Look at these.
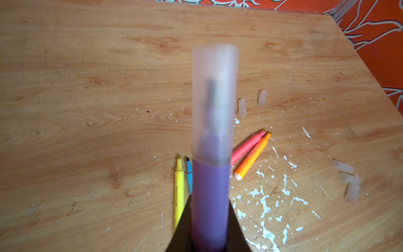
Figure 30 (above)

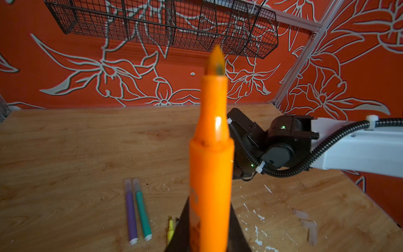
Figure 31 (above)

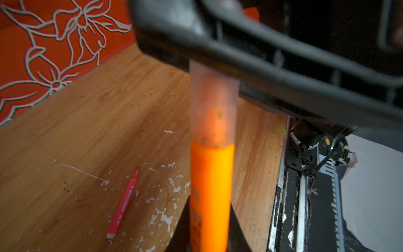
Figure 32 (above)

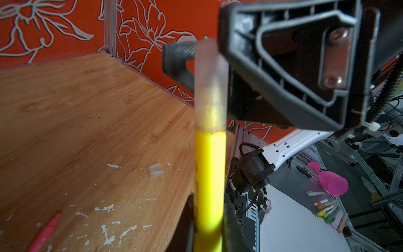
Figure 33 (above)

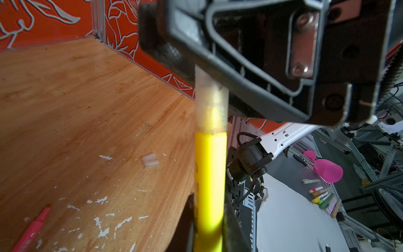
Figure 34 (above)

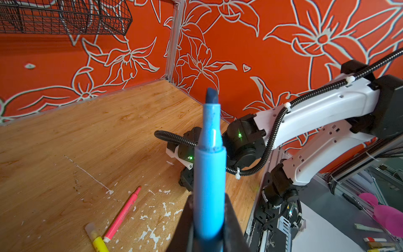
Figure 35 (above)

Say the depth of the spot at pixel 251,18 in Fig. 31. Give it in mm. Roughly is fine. 536
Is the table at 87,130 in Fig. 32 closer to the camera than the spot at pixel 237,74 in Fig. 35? yep
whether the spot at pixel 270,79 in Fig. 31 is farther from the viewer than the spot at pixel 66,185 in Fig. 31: yep
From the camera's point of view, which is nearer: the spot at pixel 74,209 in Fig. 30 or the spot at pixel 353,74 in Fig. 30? spot at pixel 74,209 in Fig. 30
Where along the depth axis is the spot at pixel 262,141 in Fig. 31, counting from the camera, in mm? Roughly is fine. 254
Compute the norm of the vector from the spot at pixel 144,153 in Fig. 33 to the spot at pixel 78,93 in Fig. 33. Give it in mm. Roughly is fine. 287
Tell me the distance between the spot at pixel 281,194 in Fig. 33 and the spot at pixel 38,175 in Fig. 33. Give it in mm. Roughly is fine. 681
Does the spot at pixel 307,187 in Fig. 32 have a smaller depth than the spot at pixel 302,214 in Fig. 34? yep
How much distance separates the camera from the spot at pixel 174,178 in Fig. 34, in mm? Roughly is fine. 375
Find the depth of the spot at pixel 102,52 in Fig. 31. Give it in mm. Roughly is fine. 463
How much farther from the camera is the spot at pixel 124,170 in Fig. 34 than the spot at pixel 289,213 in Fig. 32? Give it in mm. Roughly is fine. 47
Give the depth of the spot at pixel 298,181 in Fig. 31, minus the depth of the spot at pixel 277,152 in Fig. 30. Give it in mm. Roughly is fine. 187
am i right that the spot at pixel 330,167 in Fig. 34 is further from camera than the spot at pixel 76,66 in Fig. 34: yep
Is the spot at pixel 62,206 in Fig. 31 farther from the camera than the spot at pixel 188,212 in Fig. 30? yep
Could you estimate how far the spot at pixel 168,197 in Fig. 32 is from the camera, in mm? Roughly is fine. 300
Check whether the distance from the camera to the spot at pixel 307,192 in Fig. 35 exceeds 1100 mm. nope
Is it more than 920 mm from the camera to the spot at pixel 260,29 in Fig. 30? nope
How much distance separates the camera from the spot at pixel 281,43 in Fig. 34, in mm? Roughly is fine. 73
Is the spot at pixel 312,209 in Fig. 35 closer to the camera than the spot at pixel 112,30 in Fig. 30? nope
